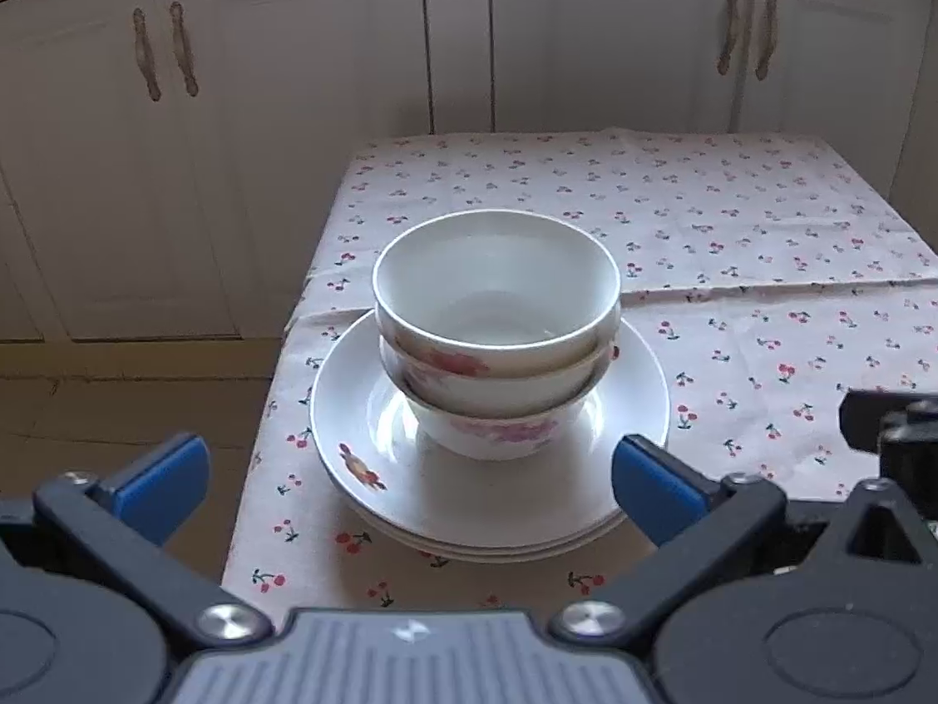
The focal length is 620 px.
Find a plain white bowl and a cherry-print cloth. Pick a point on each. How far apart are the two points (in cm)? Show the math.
Plain white bowl: at (502, 294), depth ≈ 31.0 cm
Cherry-print cloth: at (775, 287), depth ≈ 40.9 cm
Offset in the image plane ≈ 22.7 cm
Depth offset = 40.9 − 31.0 = 9.9 cm
Straight-line distance = √(offset in the image plane² + depth offset²) = √(22.7² + 9.9²) = 24.8 cm
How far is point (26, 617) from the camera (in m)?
0.048
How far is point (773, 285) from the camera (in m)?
0.409
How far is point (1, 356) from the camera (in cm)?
115.7
